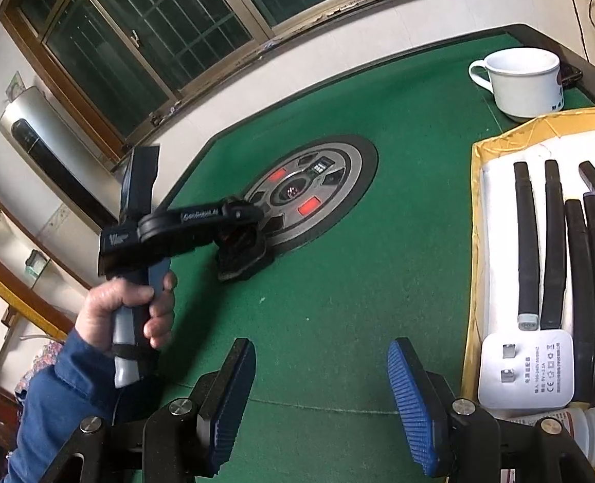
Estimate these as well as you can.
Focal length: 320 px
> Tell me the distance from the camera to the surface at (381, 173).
32.3 centimeters
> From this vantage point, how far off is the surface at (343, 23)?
105.4 centimeters
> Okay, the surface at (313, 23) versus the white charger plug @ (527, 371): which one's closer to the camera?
the white charger plug @ (527, 371)
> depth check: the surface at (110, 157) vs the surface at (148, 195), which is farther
the surface at (110, 157)
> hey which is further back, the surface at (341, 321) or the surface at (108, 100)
the surface at (108, 100)
